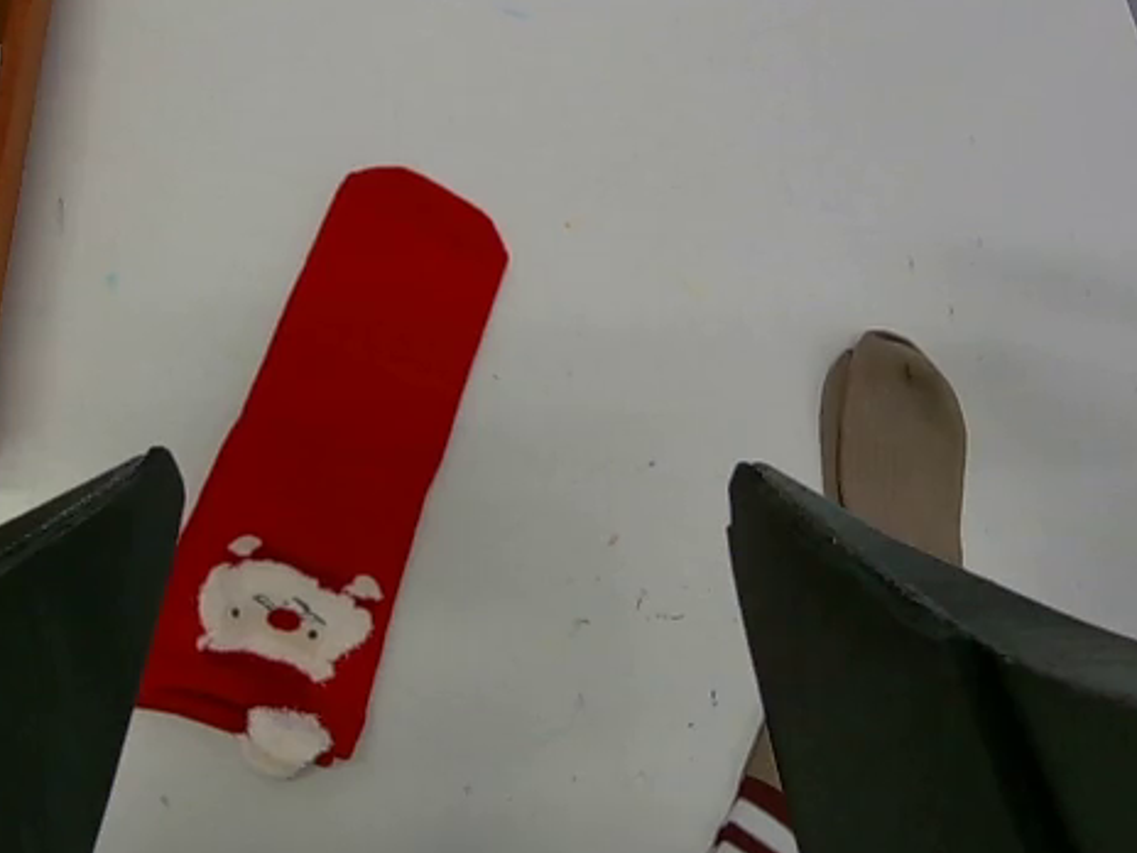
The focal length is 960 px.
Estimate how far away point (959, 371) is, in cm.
52.4
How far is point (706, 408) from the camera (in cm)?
45.5
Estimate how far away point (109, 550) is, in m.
0.121
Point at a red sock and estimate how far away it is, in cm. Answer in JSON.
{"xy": [292, 550], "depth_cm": 35.5}
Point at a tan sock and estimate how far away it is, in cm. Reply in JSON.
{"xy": [893, 427], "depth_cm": 48.1}
